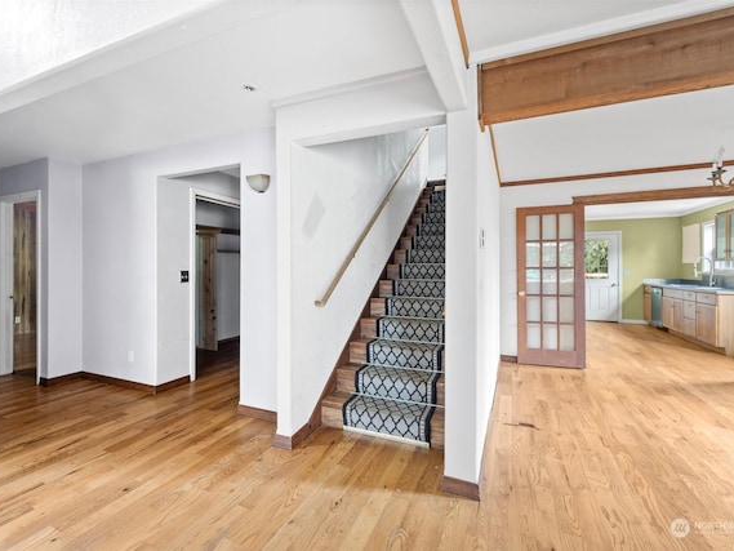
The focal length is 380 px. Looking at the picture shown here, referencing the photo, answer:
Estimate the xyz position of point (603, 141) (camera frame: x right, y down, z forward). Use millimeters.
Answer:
(2111, -1202, 3492)

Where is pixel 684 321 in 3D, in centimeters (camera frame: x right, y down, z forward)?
(515, 76, 638)

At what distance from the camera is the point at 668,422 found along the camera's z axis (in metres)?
3.12

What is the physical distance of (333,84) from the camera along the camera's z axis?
2365mm

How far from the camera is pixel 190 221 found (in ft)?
13.2

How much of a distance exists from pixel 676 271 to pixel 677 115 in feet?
21.0

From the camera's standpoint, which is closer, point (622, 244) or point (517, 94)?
point (517, 94)

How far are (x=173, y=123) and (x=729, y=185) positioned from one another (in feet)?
15.7

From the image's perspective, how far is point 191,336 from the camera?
406 cm

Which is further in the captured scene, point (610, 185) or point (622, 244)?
point (622, 244)

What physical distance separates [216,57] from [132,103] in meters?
1.00

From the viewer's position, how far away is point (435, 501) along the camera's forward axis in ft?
6.78

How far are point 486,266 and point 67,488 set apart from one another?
296 cm

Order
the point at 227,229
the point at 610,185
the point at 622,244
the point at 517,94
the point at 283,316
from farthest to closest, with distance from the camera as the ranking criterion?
the point at 622,244
the point at 227,229
the point at 610,185
the point at 283,316
the point at 517,94

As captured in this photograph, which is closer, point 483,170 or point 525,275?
point 483,170

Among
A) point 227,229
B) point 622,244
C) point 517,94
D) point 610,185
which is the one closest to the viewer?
point 517,94

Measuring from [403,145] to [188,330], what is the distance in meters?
3.50

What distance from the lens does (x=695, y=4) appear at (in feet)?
5.57

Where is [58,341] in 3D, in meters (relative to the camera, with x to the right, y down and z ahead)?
(-3.28, 0.70, 3.93)

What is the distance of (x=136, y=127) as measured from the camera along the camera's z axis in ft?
9.97

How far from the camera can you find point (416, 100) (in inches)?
87.7

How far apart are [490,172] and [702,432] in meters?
2.53

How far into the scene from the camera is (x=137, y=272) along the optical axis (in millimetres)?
3792
